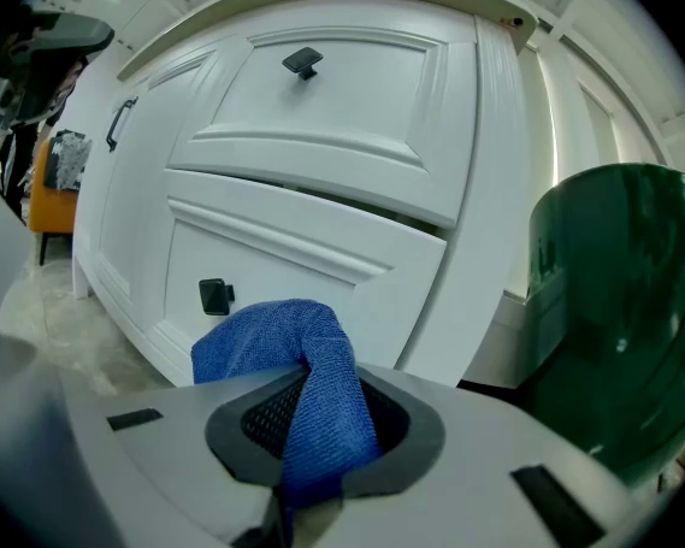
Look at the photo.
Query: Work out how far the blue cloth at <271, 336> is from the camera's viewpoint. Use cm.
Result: 10.2 cm
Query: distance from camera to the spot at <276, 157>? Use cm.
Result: 11.8 cm
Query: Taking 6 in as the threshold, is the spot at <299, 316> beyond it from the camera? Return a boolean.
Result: false
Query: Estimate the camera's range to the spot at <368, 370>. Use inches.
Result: 3.6 in
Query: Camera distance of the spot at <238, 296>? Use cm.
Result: 13.8 cm
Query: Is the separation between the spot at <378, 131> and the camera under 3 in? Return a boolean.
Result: false
